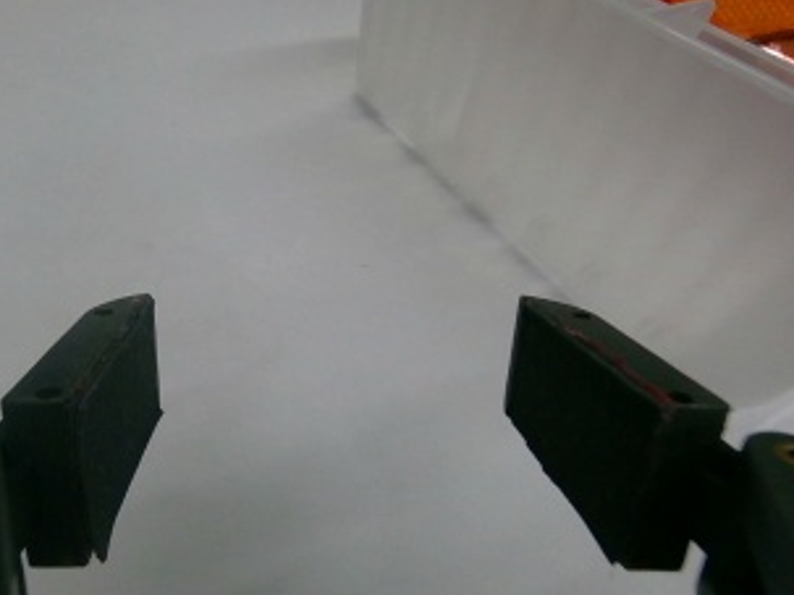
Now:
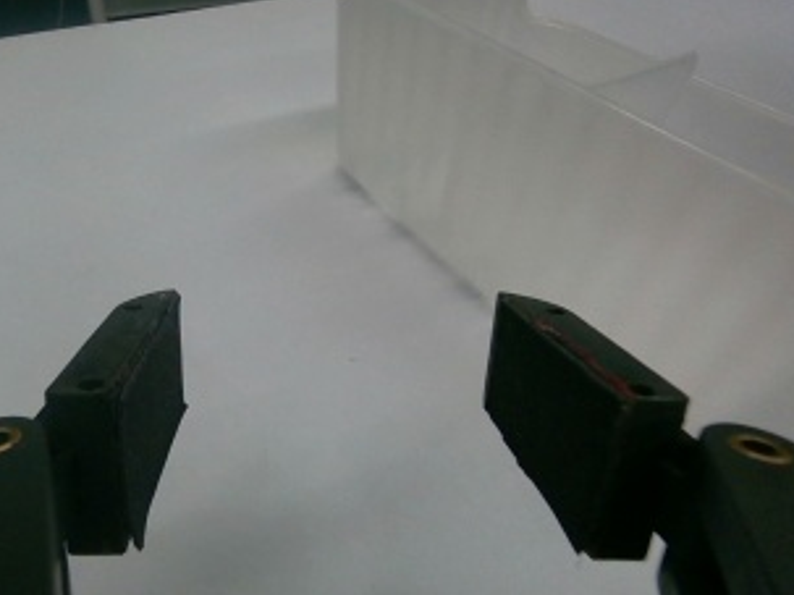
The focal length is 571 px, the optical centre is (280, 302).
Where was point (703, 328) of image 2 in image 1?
[697, 243]
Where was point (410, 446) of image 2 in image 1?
[414, 347]
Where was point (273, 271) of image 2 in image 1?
[290, 185]
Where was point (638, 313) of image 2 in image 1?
[638, 231]
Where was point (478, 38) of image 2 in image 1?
out of view
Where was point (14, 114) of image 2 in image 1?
[33, 18]
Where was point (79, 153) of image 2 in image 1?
[100, 61]
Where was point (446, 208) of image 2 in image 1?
[462, 134]
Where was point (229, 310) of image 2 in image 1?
[247, 217]
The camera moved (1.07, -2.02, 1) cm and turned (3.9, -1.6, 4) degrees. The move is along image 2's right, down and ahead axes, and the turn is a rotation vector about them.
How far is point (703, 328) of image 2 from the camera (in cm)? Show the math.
Match in image 1: (697, 243)
Lens distortion: small
Corrected for the turn = (697, 243) rotated by (-3.9, 1.6, -4) degrees = (715, 251)
Disparity in y = 251 − 328 = -77 px
Pixels from centre = 251 − 302 = -51 px
Depth = (focal length × move down − pixels from centre × move ahead) / disparity = (571 × (-2.02) − (-51) × 1) / (-77) = (-1153.42 − (-51)) / (-77) = -1102.42 / (-77) = 14.3 cm
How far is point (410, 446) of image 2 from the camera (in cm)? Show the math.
Match in image 1: (414, 347)
Lens distortion: small
Corrected for the turn = (414, 347) rotated by (-3.9, 1.6, -4) degrees = (436, 377)
Disparity in y = 377 − 446 = -69 px
Pixels from centre = 377 − 302 = 75 px
Depth = (focal length × move down − pixels from centre × move ahead) / disparity = (571 × (-2.02) − 75 × 1) / (-69) = (-1153.42 − 75) / (-69) = -1228.42 / (-69) = 17.8 cm
